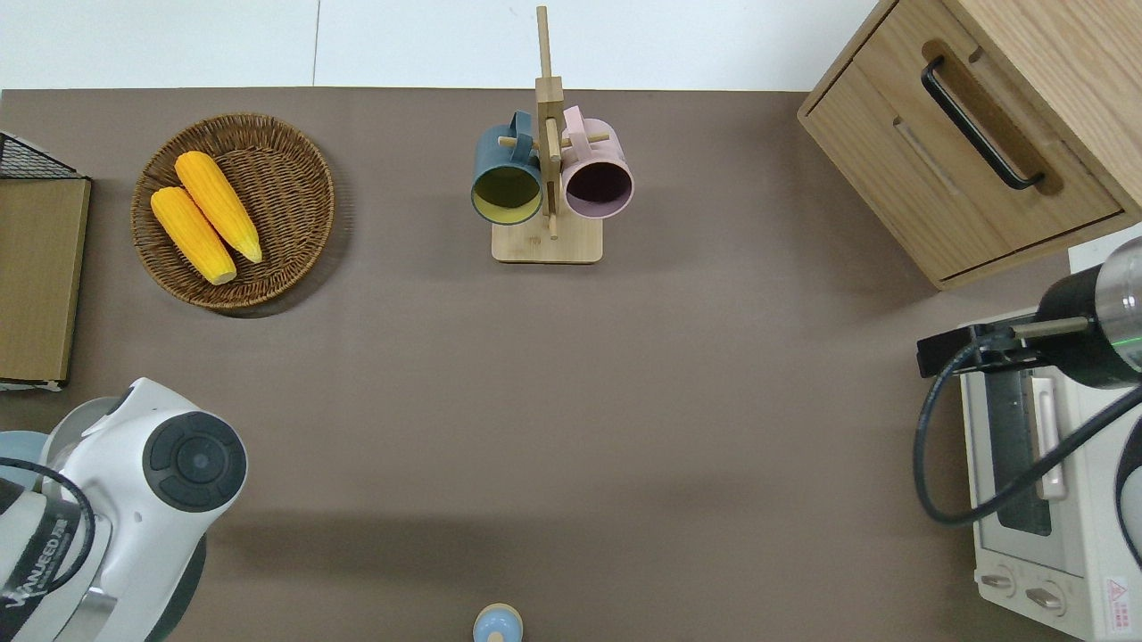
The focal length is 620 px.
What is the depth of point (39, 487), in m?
0.505
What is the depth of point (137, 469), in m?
0.391
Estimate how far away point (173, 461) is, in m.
0.403
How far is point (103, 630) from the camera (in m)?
0.380
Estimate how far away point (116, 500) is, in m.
0.401
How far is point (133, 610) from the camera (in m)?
0.391
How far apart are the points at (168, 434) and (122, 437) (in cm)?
3.5
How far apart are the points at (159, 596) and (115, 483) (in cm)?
8.0
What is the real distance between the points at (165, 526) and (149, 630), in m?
0.070
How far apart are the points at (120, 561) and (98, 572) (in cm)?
1.3
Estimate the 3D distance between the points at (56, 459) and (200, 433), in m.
0.162
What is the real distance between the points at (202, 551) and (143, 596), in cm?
5.2
